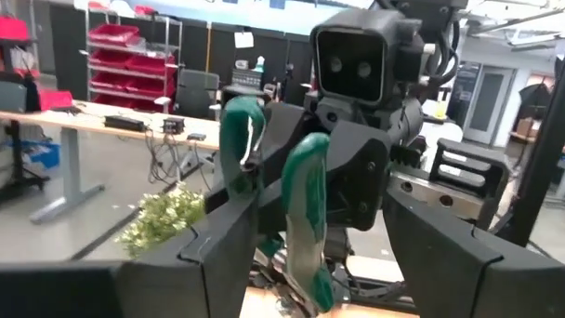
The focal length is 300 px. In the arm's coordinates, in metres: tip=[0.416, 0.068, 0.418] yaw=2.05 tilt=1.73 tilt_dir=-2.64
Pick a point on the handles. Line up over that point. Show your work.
Handles: pixel (308, 206)
Where the gripper would land: (312, 273)
Offset right in the picture ~ -0.007 m
Offset up in the picture ~ -0.017 m (measured in the arm's xy plane; from this camera angle, the point appears above the landing spot)
Picture right, in the arm's axes = (cos(yaw), sin(yaw)) = (cos(2.05), sin(2.05)) = (-0.461, 0.887)
Picture up, in the arm's axes = (-sin(yaw), cos(yaw)) = (-0.887, -0.461)
Move = offset right * picture right + offset up * picture up = -0.007 * (-0.461, 0.887) + (-0.017) * (-0.887, -0.461) = (0.018, 0.002) m
Target = tip + move = (0.416, 0.068) + (0.018, 0.002) = (0.434, 0.070) m
Length of the move = sqrt(0.018**2 + 0.002**2) = 0.018 m
Lined up before moving (within 0.02 m)? 0.018 < 0.02, so yes
